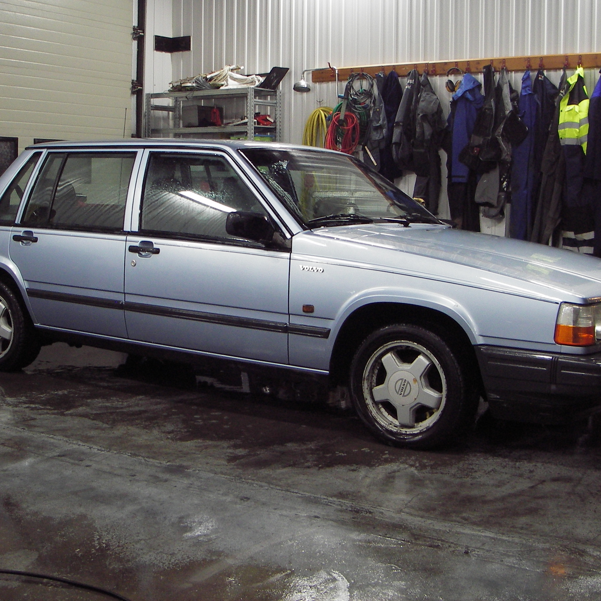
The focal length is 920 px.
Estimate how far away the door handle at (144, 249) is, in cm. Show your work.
Endpoints: (128, 248), (159, 251)
True span: about 16.1 cm
Span in pixels = sqrt((159 - 128)^2 + (251 - 248)^2) = 31 px
Depth = focal length * true span / span in pixels = 920 * 16.1 / 31 = 477.8 cm
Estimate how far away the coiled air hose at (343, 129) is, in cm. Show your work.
Endpoints: (348, 111), (339, 151)
True span: about 34.6 cm
Span in pixels = sqrt((348 - 339)^2 + (151 - 111)^2) = 41 px
Depth = focal length * true span / span in pixels = 920 * 34.6 / 41 = 776.4 cm
